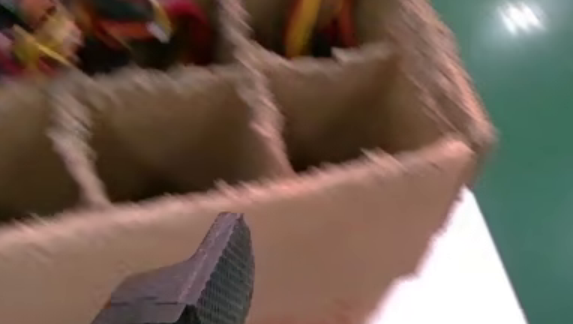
> Need to know if the point at column 294, row 260 is further from the camera than the point at column 311, row 183. Answer in JSON.
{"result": true}
> Is the point at column 545, row 59 nearer than 1200 mm to the camera or not? Answer in JSON.
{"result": false}
> Check whether the distance from the camera to the point at column 569, row 62 is below 720 mm. Answer in JSON.
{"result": false}
